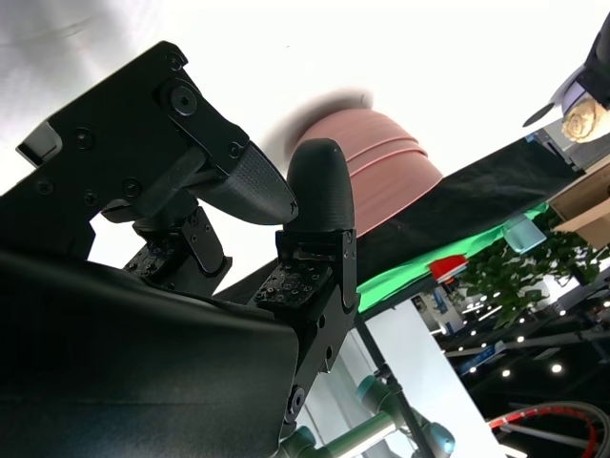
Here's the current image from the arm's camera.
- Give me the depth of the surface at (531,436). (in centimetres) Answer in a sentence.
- Relative to the camera, the surface at (531,436) sits at a depth of 445.5 cm.
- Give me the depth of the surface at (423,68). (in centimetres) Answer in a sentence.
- Relative to the camera, the surface at (423,68) sits at a depth of 32.9 cm.
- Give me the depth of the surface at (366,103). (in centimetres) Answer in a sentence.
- Relative to the camera, the surface at (366,103) sits at a depth of 33.3 cm.
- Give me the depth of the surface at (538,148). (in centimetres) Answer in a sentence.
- Relative to the camera, the surface at (538,148) sits at a depth of 101.9 cm.
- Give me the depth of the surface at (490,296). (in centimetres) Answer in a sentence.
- Relative to the camera, the surface at (490,296) sits at a depth of 409.2 cm.
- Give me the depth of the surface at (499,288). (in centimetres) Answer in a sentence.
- Relative to the camera, the surface at (499,288) sits at a depth of 395.0 cm.
